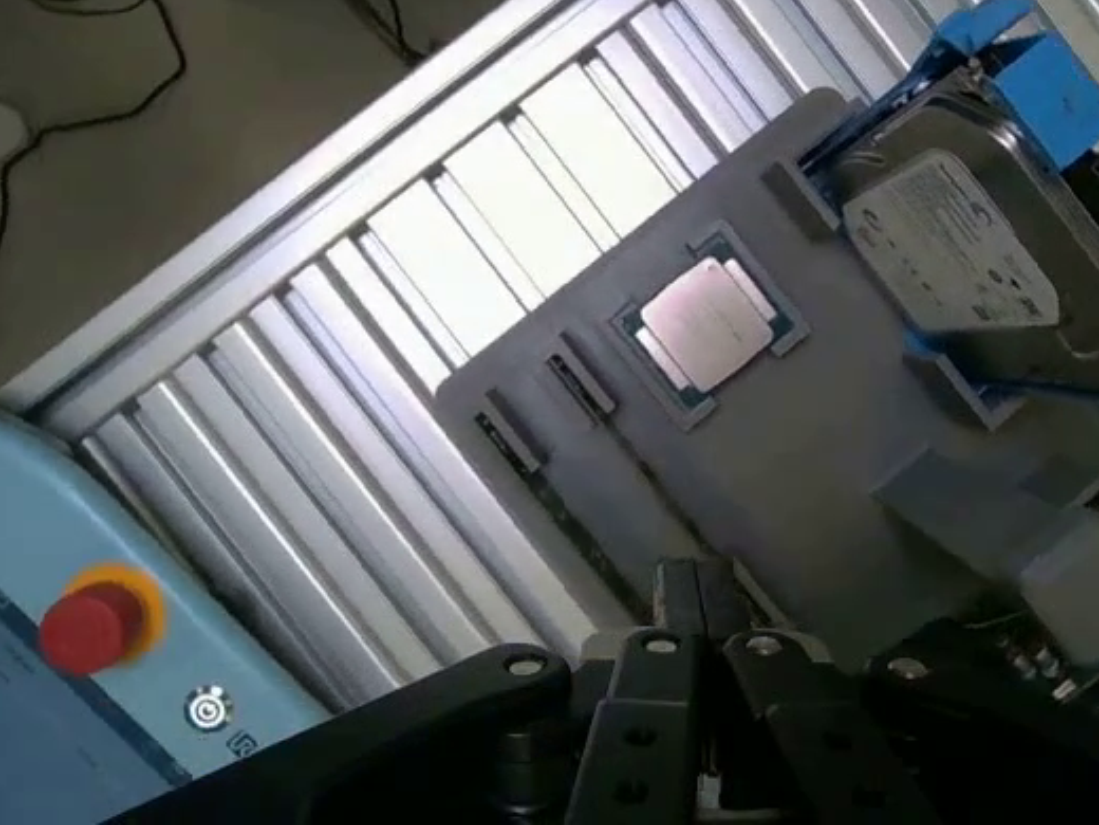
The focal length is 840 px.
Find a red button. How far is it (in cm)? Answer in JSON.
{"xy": [85, 629], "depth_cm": 28.3}
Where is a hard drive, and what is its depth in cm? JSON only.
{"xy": [966, 259], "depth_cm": 25.1}
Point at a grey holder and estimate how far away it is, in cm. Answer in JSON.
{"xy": [842, 422], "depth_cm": 33.8}
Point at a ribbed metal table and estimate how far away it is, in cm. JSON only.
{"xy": [442, 254], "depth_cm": 34.5}
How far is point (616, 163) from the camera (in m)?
0.345
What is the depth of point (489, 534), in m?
0.345
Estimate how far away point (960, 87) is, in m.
0.200
